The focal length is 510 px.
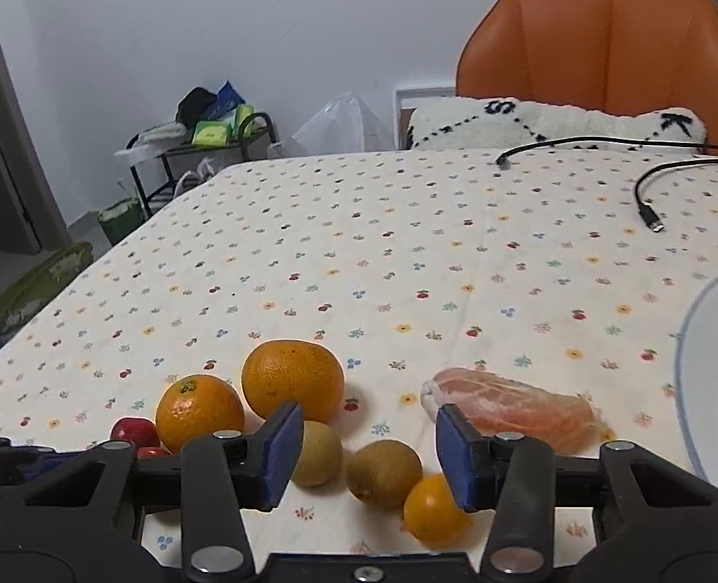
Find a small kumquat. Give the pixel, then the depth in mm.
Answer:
(433, 509), 157 mm

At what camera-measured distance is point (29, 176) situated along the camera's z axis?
7.495 feet

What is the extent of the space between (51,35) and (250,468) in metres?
2.743

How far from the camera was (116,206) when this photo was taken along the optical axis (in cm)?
213.3

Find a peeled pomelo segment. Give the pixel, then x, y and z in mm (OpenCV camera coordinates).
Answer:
(515,411), at (58, 45, 180)

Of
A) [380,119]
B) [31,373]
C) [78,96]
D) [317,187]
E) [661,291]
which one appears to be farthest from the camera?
[78,96]

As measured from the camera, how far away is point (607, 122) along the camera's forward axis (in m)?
0.654

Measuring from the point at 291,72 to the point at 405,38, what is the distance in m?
0.454

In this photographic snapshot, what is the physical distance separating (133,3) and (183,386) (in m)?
2.182

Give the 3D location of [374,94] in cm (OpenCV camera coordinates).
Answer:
(5.1, -69.7, 171.3)

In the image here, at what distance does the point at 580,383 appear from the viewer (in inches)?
8.32

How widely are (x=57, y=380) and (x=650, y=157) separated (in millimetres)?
504

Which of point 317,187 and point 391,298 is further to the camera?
point 317,187

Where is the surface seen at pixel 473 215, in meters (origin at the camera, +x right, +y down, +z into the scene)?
(0.083, -0.055, 0.361)

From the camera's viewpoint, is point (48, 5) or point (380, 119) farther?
point (48, 5)

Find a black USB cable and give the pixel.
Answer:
[650, 215]

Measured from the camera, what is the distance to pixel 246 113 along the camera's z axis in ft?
5.875

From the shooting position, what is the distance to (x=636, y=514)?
0.202 ft

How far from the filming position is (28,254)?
2.605 m

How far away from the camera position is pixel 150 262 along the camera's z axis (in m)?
0.396
